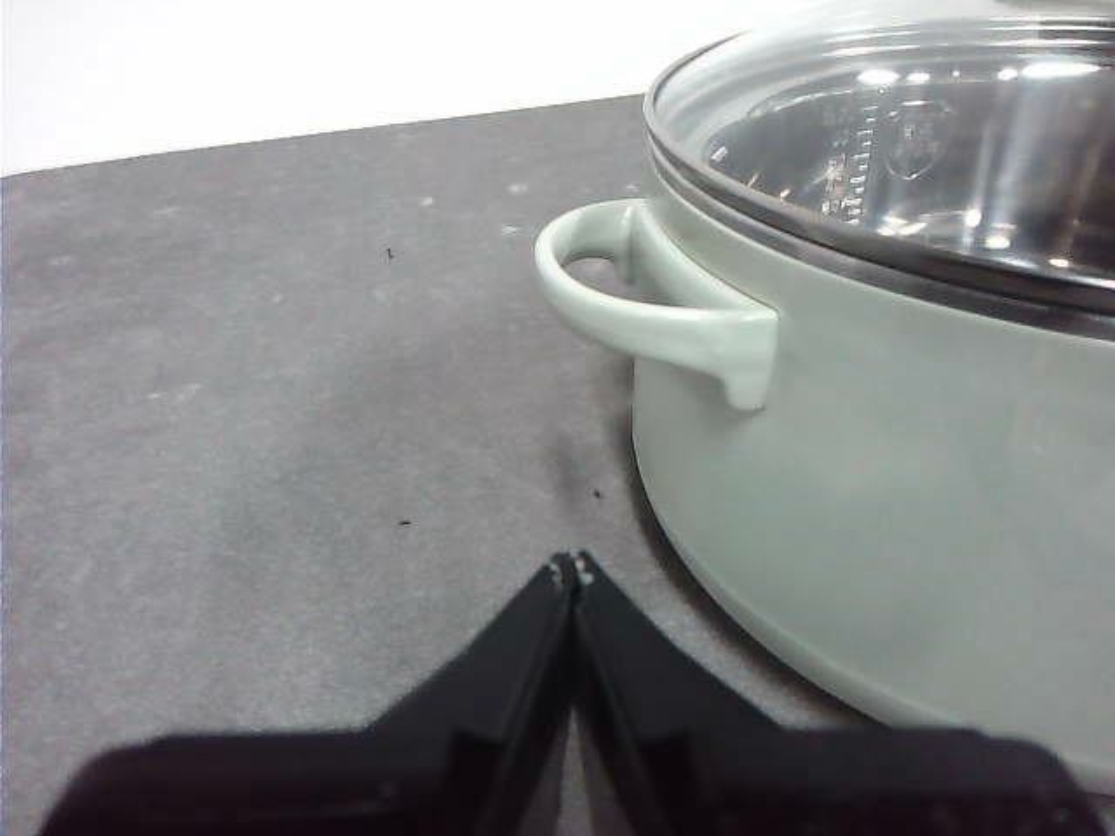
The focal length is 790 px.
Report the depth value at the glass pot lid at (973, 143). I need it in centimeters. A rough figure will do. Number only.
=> 31
